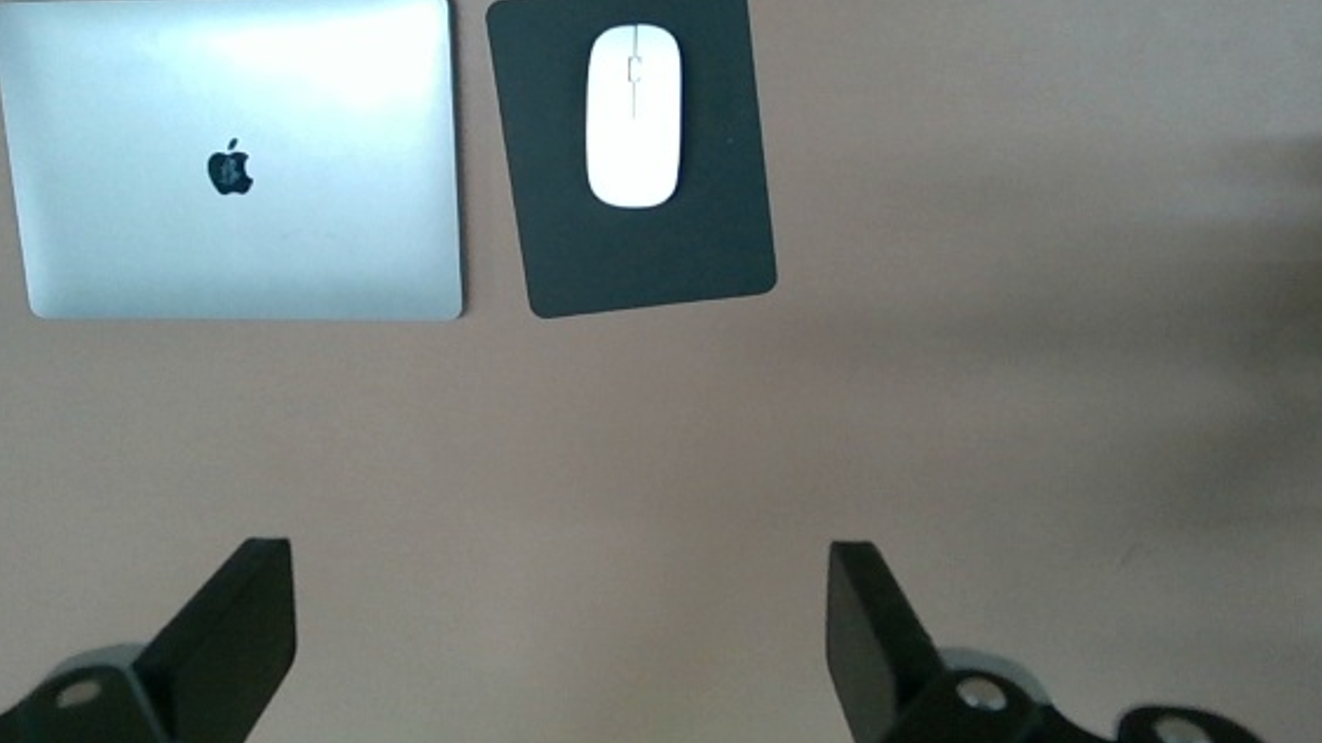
If a person has spotted the white mouse, is looking leftward in the picture the right advice for finding the silver laptop?
yes
Which side of the silver laptop, right or left in the image, would need padding to protect it from a sideways knock against the white mouse?
right
Centered and lined up on top of the silver laptop, would the white mouse extend past both ends of it?
no
If you resized a life-size image of the silver laptop to match the actual dimensions of the white mouse, would you be enlarging it?
no
